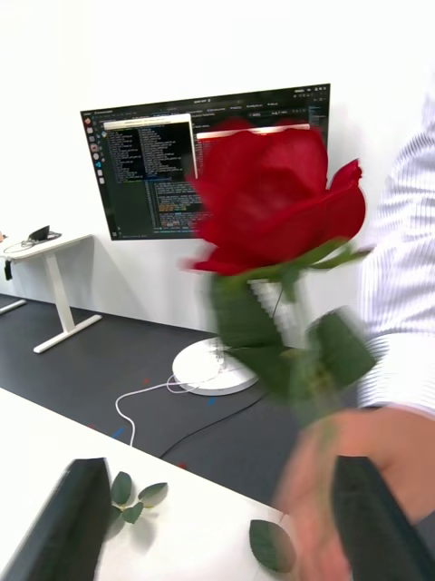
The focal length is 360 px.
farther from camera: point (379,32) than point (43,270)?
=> no
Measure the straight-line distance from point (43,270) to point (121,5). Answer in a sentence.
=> It's about 2.10 metres.
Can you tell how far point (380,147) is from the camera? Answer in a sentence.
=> It's roughly 1.50 metres from the lens.
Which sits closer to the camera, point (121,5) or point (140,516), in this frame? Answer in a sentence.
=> It looks like point (140,516) is nearer.
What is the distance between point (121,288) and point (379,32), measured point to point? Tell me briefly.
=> Somewhere around 2.10 metres.
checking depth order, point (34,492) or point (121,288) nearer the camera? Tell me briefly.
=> point (34,492)
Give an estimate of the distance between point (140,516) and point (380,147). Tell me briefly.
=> Approximately 1.59 metres.
